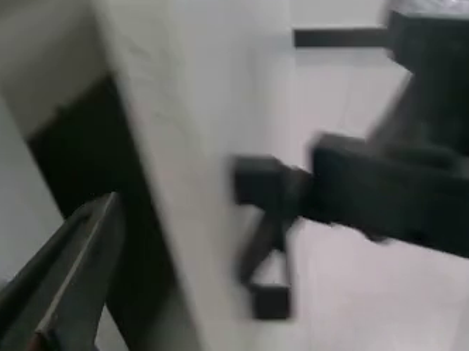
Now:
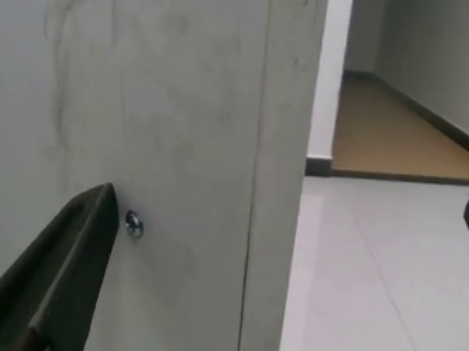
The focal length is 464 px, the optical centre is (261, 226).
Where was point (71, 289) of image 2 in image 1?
on the gripper
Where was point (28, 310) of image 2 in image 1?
on the gripper
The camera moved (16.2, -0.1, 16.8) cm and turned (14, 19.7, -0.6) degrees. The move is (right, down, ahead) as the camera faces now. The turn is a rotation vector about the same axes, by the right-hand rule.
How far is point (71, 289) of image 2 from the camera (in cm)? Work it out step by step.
Match in image 1: it moves with the camera, so can't triangulate
Depth: about 9.5 cm
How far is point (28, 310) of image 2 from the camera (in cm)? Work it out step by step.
Match in image 1: it moves with the camera, so can't triangulate
Depth: about 8.3 cm
